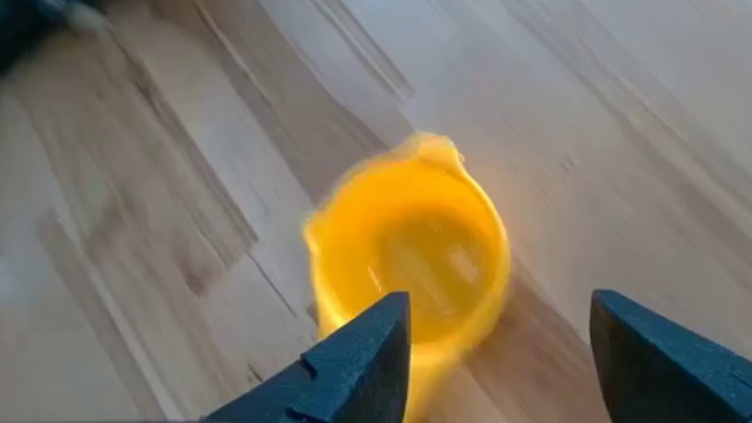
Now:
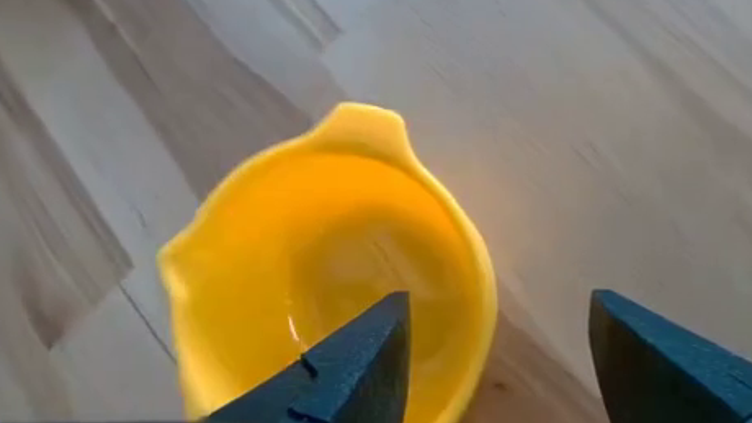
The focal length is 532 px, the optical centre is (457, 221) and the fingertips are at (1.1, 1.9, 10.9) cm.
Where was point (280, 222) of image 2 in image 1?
[375, 212]
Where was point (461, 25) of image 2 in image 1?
[487, 79]
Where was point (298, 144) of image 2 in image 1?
[392, 160]
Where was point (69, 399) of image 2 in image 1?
[212, 335]
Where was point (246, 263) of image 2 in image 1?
[351, 236]
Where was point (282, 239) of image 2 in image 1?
[375, 223]
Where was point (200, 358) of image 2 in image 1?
[329, 297]
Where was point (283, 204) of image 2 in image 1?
[376, 199]
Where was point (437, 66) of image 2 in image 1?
[472, 107]
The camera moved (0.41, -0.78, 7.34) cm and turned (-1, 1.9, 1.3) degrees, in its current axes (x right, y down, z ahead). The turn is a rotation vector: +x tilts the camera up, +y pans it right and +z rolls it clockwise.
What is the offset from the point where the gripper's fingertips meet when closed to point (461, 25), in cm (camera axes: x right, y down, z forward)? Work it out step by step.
Same point in image 1: (487, 79)
Lens distortion: small
Without the rotation = (487, 79) rotated by (1, -1.9, -1.3) degrees = (466, 69)
Shift in y = 69 - 25 = 44 px
Pixels from centre = 69 - 221 = -152 px
Depth = (focal length * move down - pixels from centre * move ahead) / shift = (532 * (-0.78) - (-152) * 7.34) / 44 = (-414.96 - (-1115.68)) / 44 = 700.72 / 44 = 15.9 cm
Right of the camera = (x - centre x) * depth / focal length = (461 - 457) * 15.9 / 532 = 0.1 cm
Down from the camera = (y - centre y) * depth / focal length = (25 - 221) * 15.9 / 532 = -5.9 cm
Offset = (right, down, depth) - fingertips = (0.1, -5.9, 15.9) - (1.1, 1.9, 10.9) = (-1.0, -7.8, 5.0) cm
If I closed now, would that point be between the fingertips? no
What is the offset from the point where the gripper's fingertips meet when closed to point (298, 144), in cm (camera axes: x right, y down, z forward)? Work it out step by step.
Same point in image 1: (392, 160)
Lens distortion: small
Without the rotation = (392, 160) rotated by (1, -1.9, -1.3) degrees = (372, 152)
Shift in x = 372 - 298 = 74 px
Pixels from centre = 372 - 457 = -85 px
Depth = (focal length * move right - pixels from centre * move ahead) / shift = (532 * 0.41 - (-85) * 7.34) / 74 = (218.12 - (-623.9)) / 74 = 842.02 / 74 = 11.4 cm
Right of the camera = (x - centre x) * depth / focal length = (298 - 457) * 11.4 / 532 = -3.4 cm
Down from the camera = (y - centre y) * depth / focal length = (144 - 221) * 11.4 / 532 = -1.7 cm
Offset = (right, down, depth) - fingertips = (-3.4, -1.7, 11.4) - (1.1, 1.9, 10.9) = (-4.5, -3.6, 0.5) cm
If I closed now, would that point be between the fingertips? no
